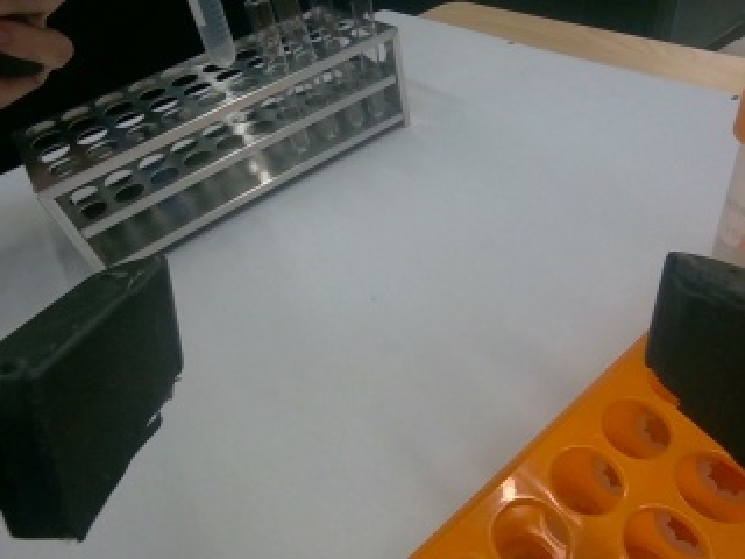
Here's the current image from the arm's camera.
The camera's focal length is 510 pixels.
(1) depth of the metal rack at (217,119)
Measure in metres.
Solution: 0.302 metres or so.
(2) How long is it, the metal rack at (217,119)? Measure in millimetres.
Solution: Looks like 241 millimetres.
